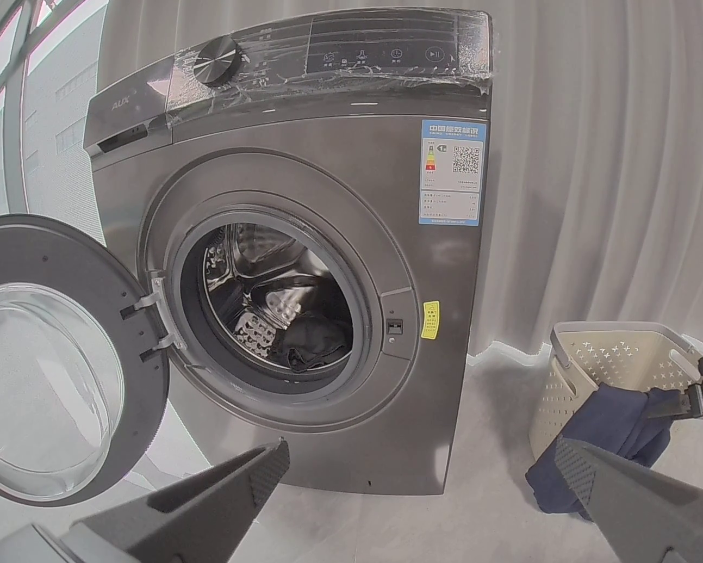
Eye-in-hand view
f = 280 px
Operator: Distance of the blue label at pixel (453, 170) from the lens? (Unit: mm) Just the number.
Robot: 270
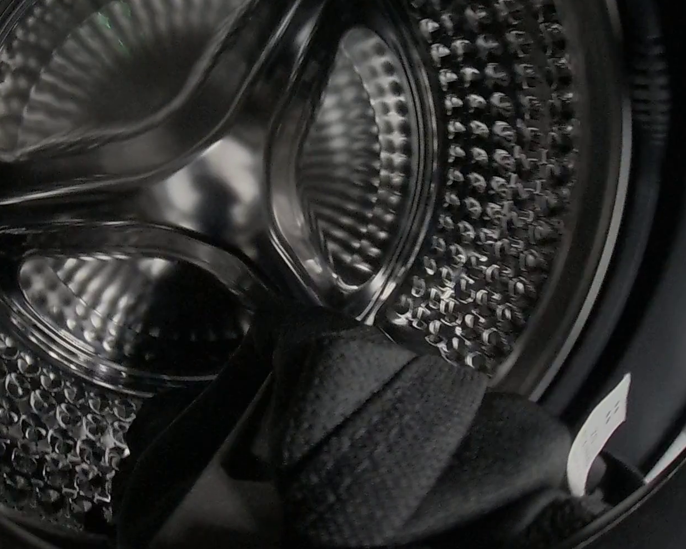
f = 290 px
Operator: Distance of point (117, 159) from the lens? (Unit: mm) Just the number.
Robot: 152
